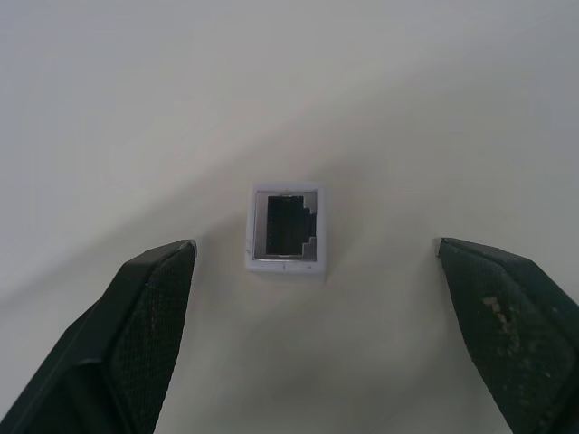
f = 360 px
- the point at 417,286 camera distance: 0.109 metres
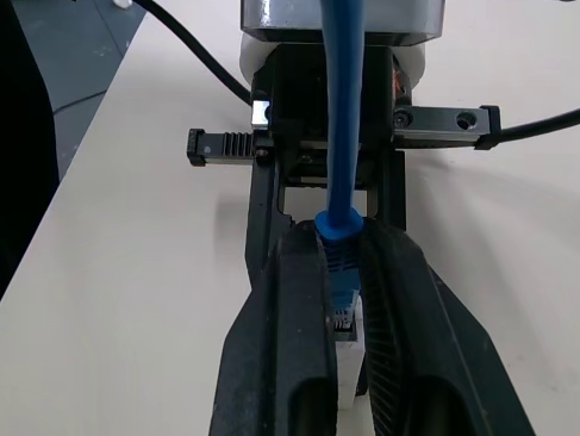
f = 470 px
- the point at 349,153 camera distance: 0.078 metres
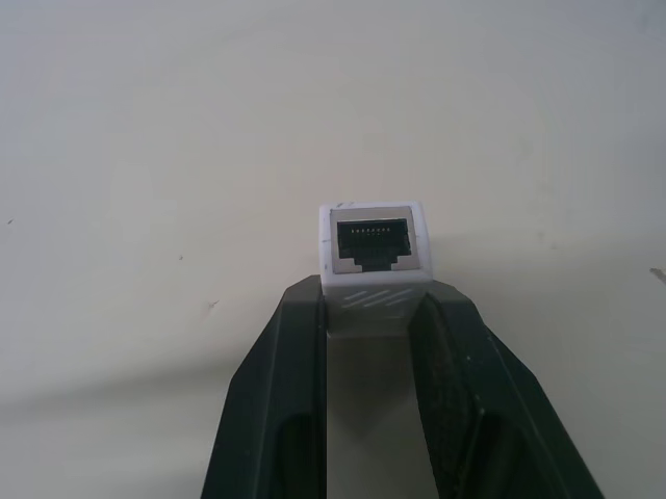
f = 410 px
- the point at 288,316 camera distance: 0.074 metres
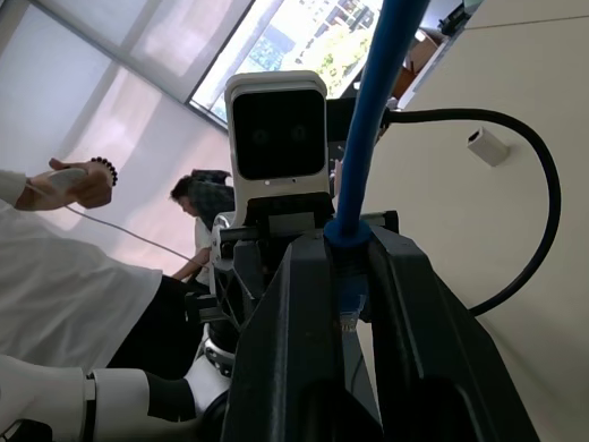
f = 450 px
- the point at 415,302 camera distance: 0.069 metres
